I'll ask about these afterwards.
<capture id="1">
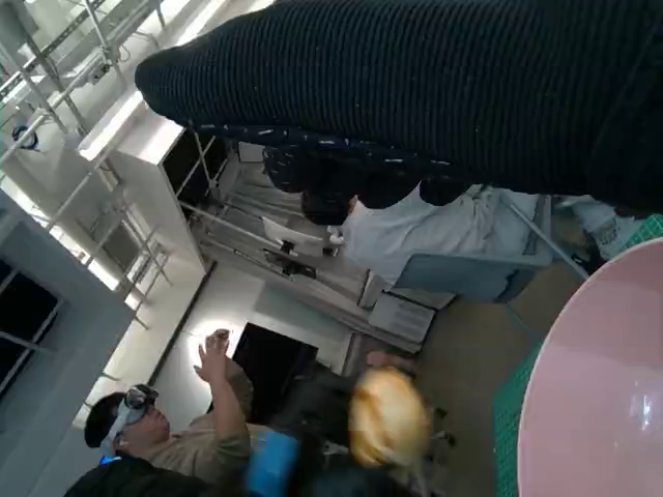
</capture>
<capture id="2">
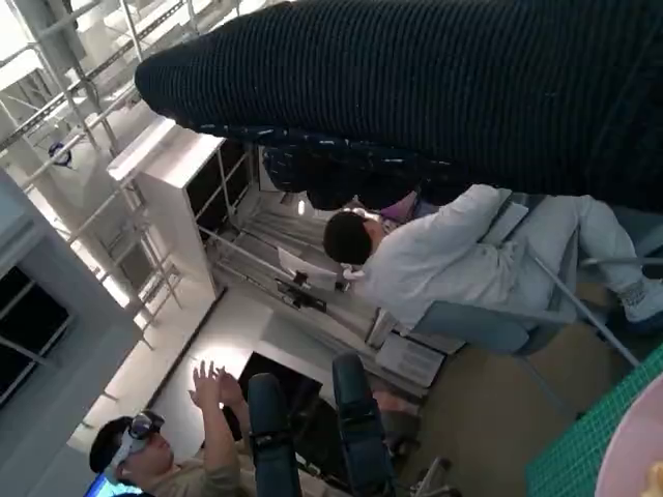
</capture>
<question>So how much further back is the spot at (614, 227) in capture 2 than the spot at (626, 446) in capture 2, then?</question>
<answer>1.07 m</answer>
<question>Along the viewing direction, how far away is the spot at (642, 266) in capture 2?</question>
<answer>1.34 m</answer>
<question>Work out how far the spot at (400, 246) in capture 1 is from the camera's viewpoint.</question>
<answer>1.34 m</answer>
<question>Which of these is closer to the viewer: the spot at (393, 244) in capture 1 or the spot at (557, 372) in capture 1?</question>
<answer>the spot at (557, 372) in capture 1</answer>
